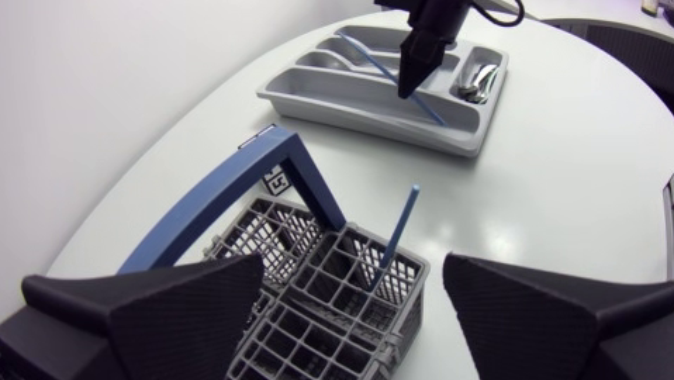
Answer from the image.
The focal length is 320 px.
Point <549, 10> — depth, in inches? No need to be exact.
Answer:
Somewhere near 27 in.
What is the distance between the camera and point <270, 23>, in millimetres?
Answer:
Approximately 770 mm.
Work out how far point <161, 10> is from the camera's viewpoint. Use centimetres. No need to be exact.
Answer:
52 cm from the camera.
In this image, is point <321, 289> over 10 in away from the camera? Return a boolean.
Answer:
False
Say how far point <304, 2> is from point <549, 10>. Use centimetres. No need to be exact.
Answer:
Around 74 cm, point to point.
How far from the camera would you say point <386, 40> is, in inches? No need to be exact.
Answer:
About 24 in from the camera.
